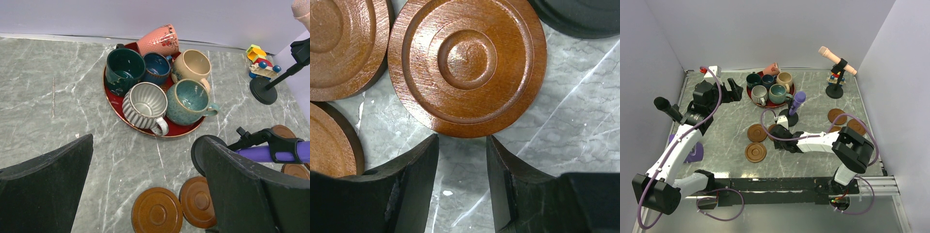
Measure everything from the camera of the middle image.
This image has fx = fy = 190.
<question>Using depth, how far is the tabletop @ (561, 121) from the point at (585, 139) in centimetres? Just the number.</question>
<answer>2.4</answer>
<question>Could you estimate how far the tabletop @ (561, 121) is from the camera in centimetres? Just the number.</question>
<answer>14.6</answer>
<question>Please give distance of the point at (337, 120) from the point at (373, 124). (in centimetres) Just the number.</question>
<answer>2.6</answer>
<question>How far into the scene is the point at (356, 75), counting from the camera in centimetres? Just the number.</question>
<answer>13.6</answer>
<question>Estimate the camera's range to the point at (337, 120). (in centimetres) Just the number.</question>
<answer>14.8</answer>
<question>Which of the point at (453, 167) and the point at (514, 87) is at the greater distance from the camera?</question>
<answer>point at (453, 167)</answer>
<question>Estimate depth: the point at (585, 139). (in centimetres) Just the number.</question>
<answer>14.7</answer>
